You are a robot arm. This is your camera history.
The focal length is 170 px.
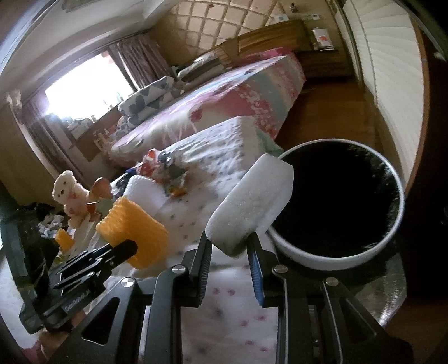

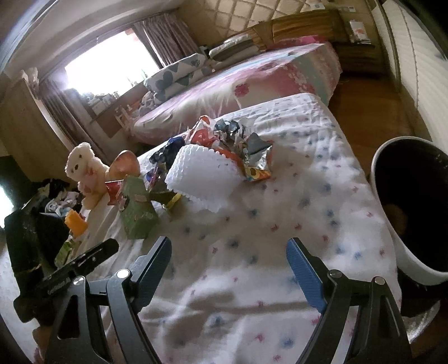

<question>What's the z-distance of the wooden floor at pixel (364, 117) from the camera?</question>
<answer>It's 33.9 inches away.</answer>
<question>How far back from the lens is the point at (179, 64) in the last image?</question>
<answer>I'd say 52.8 inches.</answer>
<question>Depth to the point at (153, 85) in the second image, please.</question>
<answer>53.9 inches from the camera.</answer>
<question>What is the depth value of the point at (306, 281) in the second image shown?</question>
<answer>I'd say 3.0 inches.</answer>
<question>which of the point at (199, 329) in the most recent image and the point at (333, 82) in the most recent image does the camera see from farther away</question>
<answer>The point at (333, 82) in the most recent image sits farther back.</answer>
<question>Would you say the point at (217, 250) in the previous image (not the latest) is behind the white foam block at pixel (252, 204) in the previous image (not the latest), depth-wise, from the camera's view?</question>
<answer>Yes.</answer>
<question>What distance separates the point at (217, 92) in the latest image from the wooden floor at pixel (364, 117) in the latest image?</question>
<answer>It's about 41.6 inches.</answer>
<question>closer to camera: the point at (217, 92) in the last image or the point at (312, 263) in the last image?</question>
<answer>The point at (312, 263) in the last image, it seems.</answer>
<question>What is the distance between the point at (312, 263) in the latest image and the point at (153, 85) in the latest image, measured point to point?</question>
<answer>They're about 73.8 inches apart.</answer>
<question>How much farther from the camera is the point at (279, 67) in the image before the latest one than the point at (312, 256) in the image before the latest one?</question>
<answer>I'd say 36.9 inches.</answer>
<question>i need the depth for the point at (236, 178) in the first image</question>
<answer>Looks like 9.5 inches.</answer>
